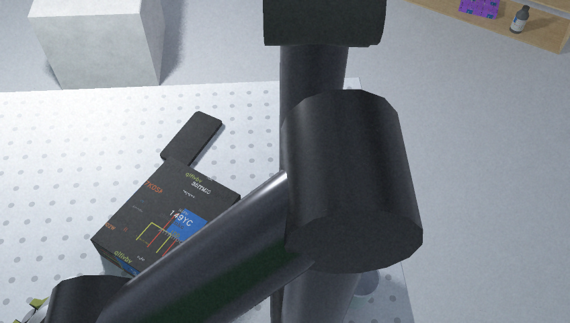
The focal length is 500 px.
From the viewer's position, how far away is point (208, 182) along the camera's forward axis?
3.039 feet

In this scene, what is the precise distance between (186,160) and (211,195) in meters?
0.143

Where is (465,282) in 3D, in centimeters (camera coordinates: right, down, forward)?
(58.0, 38.8, 161.7)

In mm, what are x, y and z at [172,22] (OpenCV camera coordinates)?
(-529, -652, 2363)

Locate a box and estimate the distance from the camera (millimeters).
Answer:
(161, 216), 882 millimeters

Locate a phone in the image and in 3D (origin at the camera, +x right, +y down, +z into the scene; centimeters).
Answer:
(191, 138), at (-19.5, -4.9, 105.3)

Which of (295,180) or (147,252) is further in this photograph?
(147,252)

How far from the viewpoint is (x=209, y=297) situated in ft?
1.227

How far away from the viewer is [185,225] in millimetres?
873

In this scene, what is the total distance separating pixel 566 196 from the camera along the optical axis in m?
1.815

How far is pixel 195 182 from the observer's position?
925 mm

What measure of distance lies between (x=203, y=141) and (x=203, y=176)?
0.135m

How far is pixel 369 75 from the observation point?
2.172 meters

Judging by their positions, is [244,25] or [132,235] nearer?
[132,235]

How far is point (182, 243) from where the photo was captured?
406 millimetres

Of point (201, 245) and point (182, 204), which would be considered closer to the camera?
point (201, 245)

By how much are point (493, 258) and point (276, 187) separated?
1.499m

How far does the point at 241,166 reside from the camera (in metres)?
1.022

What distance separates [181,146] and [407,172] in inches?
29.07
